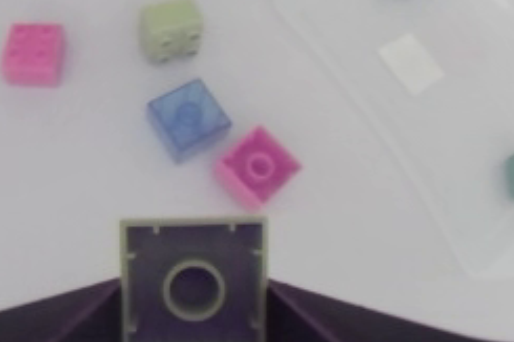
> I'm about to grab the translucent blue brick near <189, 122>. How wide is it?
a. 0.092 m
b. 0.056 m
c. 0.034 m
c
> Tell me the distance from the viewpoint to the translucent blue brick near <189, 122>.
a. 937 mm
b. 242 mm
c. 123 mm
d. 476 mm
b
